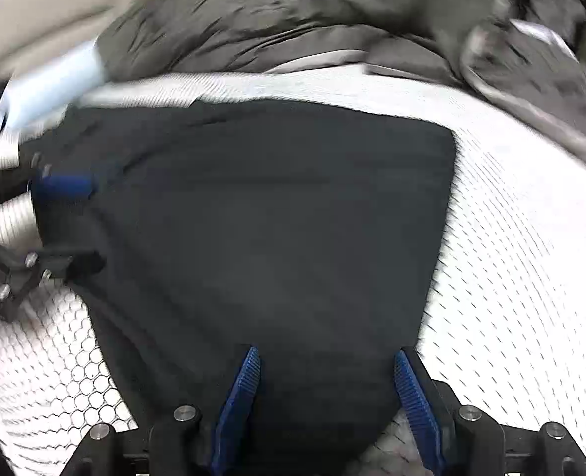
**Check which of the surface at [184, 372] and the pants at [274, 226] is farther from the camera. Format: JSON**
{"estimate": "pants at [274, 226]"}

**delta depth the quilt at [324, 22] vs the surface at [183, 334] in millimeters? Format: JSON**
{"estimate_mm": 450}

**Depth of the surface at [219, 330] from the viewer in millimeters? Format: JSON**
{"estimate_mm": 131}

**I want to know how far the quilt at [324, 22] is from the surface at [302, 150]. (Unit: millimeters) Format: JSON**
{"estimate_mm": 580}

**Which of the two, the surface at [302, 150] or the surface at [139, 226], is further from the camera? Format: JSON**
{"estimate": "surface at [302, 150]"}

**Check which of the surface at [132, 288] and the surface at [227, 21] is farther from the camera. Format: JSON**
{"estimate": "surface at [227, 21]"}

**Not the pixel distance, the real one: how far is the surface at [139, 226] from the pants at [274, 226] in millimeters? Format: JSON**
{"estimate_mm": 91}

